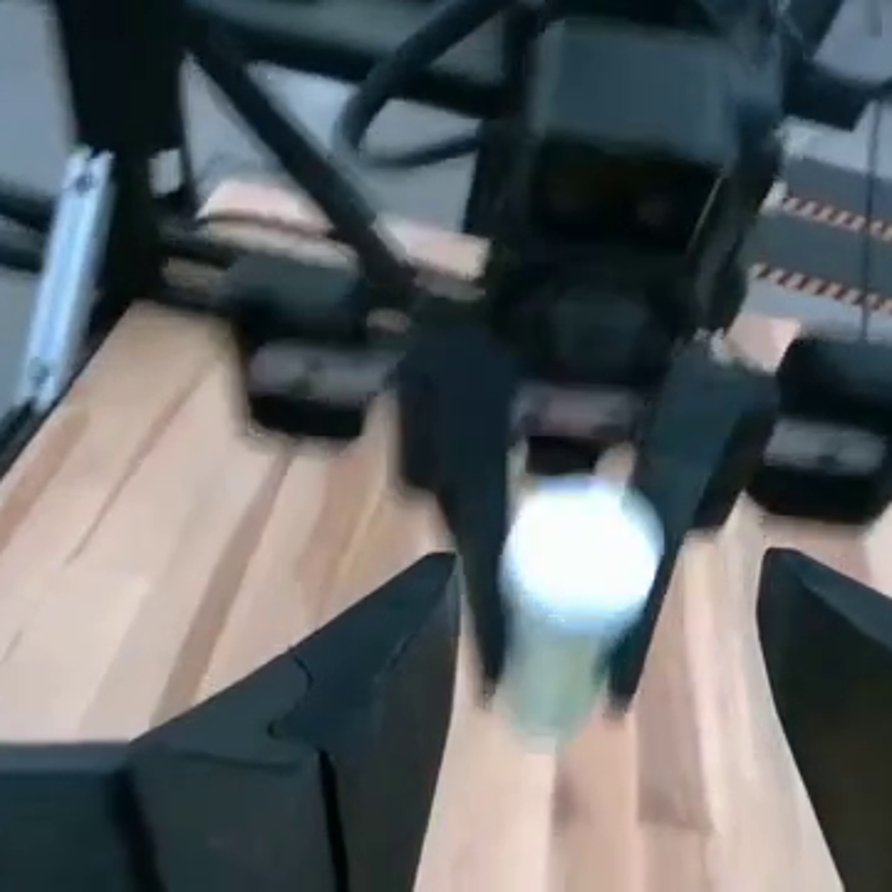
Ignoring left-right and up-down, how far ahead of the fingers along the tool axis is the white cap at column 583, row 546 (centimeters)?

3.2

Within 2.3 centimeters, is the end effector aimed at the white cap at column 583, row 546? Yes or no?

yes

